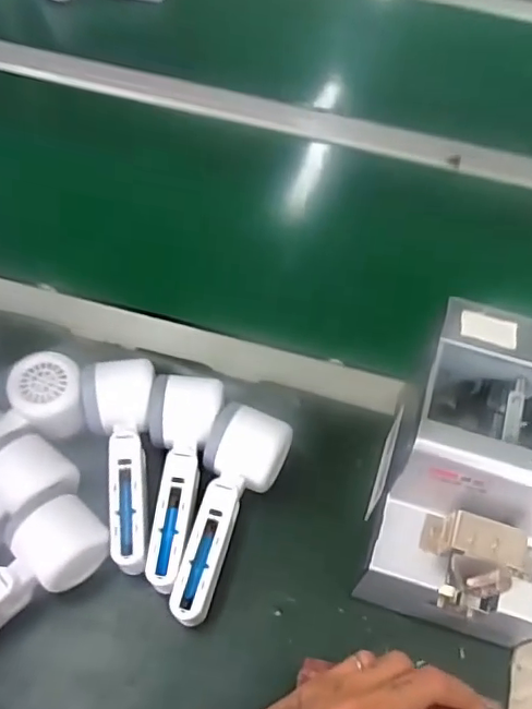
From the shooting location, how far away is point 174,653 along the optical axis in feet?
1.341

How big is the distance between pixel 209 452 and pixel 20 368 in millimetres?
160

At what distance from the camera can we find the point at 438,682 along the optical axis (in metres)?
0.326

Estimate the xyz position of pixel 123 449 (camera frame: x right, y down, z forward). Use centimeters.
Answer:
(-10.6, 7.6, 45.2)

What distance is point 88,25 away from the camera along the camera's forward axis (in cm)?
95.9

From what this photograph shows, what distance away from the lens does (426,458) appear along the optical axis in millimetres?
358

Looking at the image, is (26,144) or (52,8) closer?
(52,8)

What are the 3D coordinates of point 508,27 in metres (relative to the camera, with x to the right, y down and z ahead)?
(0.361, -0.469, 1.012)

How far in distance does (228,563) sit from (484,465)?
20.4 cm

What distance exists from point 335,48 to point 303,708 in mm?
1009

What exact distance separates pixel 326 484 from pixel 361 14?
0.816m

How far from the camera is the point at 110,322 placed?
56.4 centimetres

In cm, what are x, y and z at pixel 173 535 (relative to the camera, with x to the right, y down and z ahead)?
(-6.5, 13.1, 42.1)

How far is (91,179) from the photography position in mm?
1231

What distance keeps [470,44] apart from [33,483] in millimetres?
949

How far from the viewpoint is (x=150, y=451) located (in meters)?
0.474

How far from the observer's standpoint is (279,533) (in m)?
0.459

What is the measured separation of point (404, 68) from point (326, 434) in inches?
31.02

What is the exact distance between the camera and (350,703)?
0.312 meters
